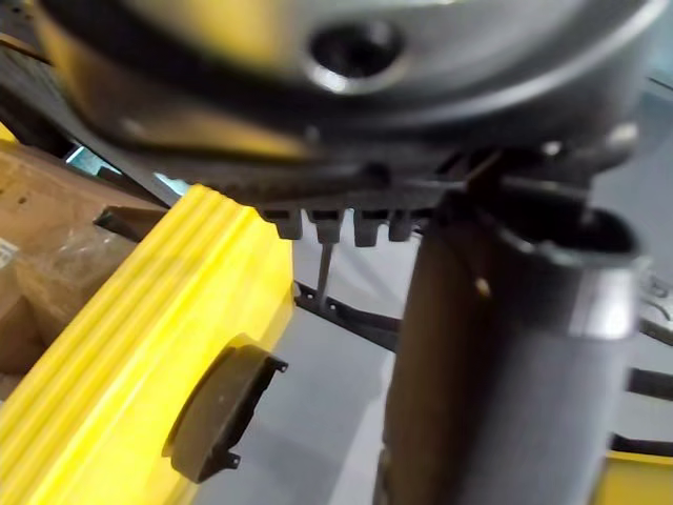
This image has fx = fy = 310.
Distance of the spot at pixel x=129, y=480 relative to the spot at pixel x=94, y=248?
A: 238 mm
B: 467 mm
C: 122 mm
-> A
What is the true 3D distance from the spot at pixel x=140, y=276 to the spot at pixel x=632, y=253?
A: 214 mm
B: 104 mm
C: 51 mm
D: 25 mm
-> A
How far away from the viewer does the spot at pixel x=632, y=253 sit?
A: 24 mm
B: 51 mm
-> B
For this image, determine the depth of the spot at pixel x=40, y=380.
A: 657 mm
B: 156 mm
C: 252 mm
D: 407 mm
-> B
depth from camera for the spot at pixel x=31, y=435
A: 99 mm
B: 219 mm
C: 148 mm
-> C
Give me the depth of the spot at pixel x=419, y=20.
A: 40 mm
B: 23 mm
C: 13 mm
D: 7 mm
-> A
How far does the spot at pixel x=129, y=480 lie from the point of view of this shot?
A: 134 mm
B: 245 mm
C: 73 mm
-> B
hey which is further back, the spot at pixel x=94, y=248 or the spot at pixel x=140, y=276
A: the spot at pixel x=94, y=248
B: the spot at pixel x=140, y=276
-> A
